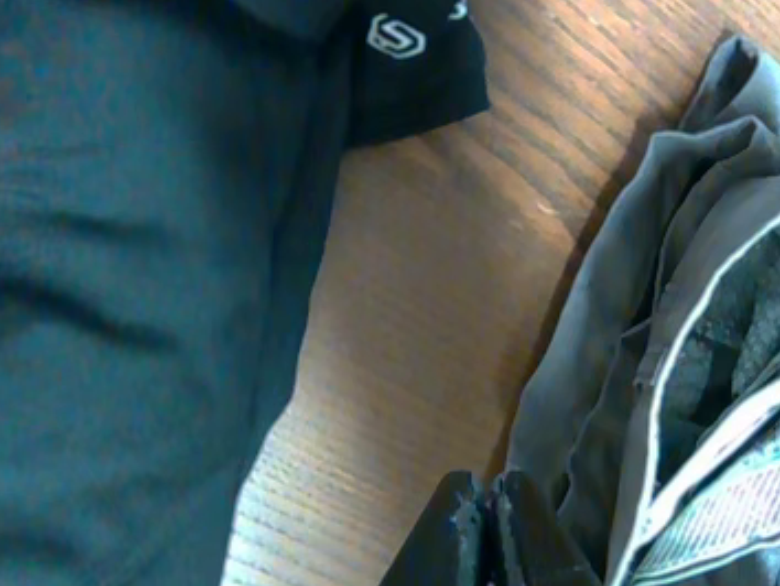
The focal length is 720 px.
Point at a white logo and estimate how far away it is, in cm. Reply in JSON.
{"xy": [393, 36], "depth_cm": 22.1}
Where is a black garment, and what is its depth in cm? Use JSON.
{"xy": [84, 78], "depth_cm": 18.2}
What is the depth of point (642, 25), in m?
0.269
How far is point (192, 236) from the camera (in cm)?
20.0
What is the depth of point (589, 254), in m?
0.257
